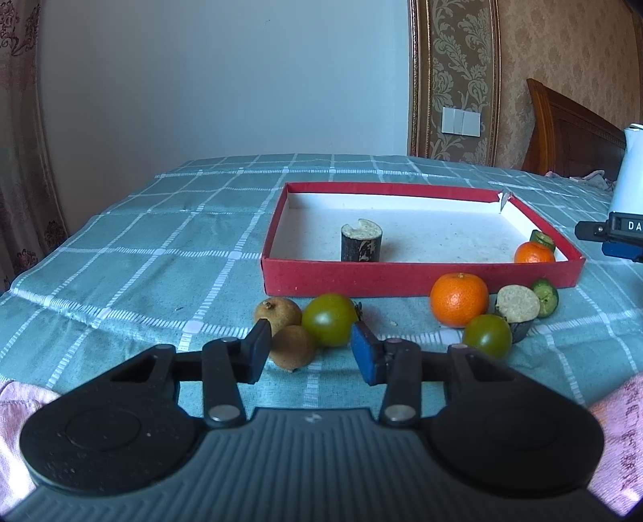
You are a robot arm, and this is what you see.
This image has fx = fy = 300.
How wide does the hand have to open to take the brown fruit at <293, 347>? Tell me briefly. That'd be about 2.5 cm.
